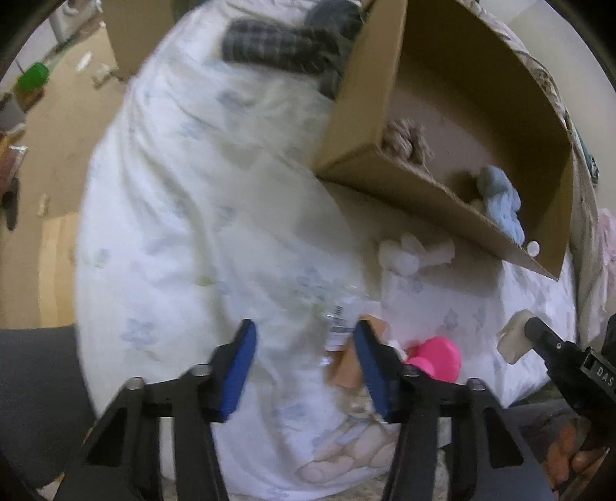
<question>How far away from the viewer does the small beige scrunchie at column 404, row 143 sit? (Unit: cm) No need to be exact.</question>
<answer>17 centimetres</answer>
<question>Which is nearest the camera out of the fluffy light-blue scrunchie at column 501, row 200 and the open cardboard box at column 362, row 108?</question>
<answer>The open cardboard box</answer>
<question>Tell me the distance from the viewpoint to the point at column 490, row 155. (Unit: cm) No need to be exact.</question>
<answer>21 centimetres</answer>
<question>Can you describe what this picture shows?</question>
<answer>A gripper with blue-tipped fingers is over a pale flowered cloth holding an open cardboard box and an assortment of small items, including something bright pink.</answer>
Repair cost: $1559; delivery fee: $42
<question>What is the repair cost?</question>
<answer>The repair cost is $1559.</answer>
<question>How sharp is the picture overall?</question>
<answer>The picture is somewhat soft and blurry.</answer>
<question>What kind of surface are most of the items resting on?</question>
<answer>A white floral-patterned cloth</answer>
